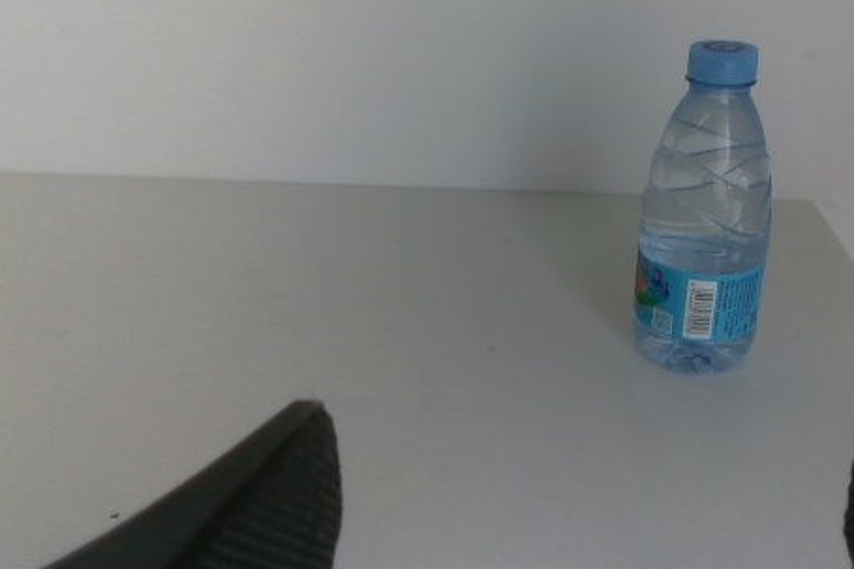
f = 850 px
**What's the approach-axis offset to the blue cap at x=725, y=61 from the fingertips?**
28.5 cm

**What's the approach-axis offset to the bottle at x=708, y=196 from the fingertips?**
28.5 cm

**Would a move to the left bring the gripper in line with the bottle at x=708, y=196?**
No

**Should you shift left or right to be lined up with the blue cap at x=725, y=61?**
Right

